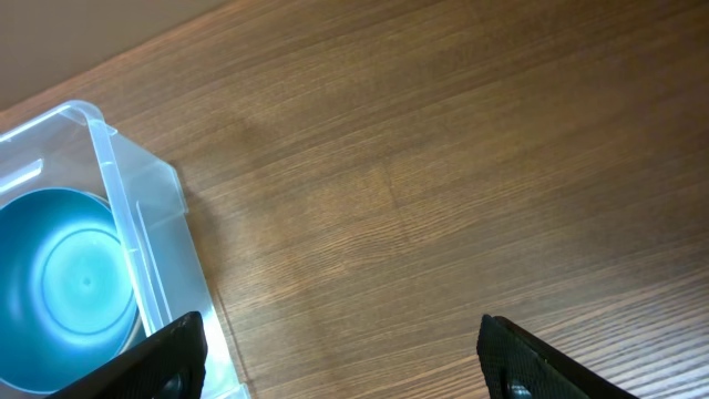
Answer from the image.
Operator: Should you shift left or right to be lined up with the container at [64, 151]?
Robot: Left.
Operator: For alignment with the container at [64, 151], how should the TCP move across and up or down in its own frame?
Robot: Left by 28.8 centimeters / down by 3.3 centimeters.
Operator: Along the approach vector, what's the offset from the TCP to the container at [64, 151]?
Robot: 26.9 centimeters.
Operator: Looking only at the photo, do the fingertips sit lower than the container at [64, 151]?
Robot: Yes.
